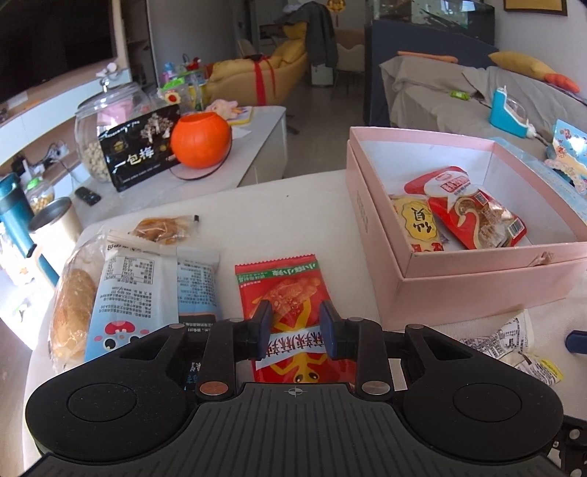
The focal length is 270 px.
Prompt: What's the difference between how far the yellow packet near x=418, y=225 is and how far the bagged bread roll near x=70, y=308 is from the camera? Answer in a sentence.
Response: The depth gap between the bagged bread roll near x=70, y=308 and the farther yellow packet near x=418, y=225 is 7.1 cm.

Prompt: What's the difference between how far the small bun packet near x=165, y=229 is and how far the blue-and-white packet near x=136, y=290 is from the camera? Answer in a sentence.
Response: The depth gap between the blue-and-white packet near x=136, y=290 and the farther small bun packet near x=165, y=229 is 9.2 cm.

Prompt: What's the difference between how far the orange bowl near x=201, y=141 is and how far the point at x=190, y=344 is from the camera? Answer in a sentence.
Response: The depth gap between the point at x=190, y=344 and the farther orange bowl near x=201, y=141 is 47.6 cm.

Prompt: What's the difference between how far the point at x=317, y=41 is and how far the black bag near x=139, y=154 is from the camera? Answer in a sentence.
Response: The depth gap between the black bag near x=139, y=154 and the farther point at x=317, y=41 is 84.7 cm.

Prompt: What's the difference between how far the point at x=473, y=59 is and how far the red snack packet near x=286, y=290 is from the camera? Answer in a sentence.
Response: The depth gap between the red snack packet near x=286, y=290 and the farther point at x=473, y=59 is 107.6 cm.

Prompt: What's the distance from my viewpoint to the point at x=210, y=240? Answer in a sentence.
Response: The point at x=210, y=240 appears at a camera distance of 23.9 cm.

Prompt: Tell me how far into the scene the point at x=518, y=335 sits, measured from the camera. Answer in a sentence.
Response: Seen from the camera, the point at x=518, y=335 lies at a depth of 12.8 cm.

